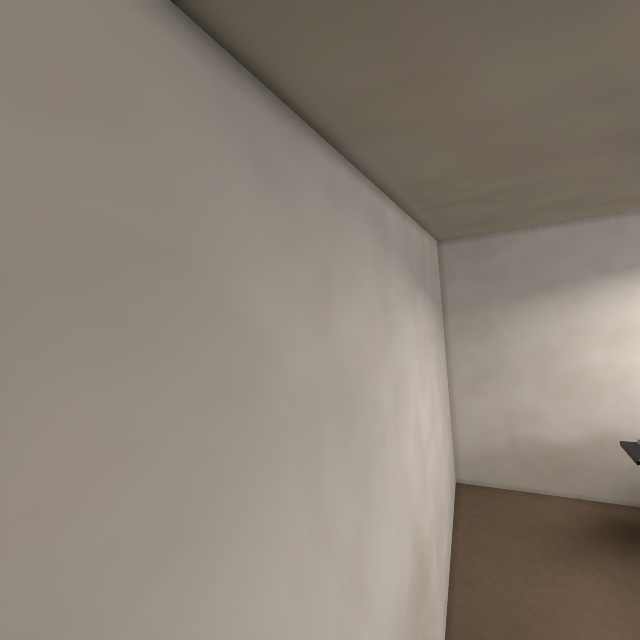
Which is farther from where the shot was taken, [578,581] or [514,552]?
[514,552]

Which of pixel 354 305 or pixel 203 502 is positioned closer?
pixel 203 502

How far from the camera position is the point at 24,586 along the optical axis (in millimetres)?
192

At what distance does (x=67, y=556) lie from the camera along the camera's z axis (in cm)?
21.3

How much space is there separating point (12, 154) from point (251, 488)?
0.366 m

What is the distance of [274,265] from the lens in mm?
460

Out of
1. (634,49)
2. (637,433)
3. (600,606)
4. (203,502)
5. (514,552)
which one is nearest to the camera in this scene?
(203,502)

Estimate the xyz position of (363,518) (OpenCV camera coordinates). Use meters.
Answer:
(0.096, 0.437, 0.725)

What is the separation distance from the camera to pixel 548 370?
8.663ft

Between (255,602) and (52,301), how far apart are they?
387mm

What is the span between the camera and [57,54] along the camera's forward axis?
0.742 ft

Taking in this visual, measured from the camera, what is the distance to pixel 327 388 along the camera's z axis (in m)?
0.596

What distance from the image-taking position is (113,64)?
0.263 m

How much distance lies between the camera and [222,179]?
373 mm

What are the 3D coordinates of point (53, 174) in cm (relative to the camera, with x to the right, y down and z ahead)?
(-17.7, -9.7, 21.9)

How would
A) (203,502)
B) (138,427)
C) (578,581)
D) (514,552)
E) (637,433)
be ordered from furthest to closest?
(637,433), (514,552), (578,581), (203,502), (138,427)

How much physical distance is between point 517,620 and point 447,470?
2.765 ft

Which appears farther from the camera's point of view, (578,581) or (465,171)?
(578,581)

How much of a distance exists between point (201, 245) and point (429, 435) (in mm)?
1690

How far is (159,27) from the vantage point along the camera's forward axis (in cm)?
30.6

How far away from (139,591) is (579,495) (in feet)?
11.508

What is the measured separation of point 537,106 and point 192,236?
690 millimetres

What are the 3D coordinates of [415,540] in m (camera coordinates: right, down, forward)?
(0.354, 0.818, 1.222)
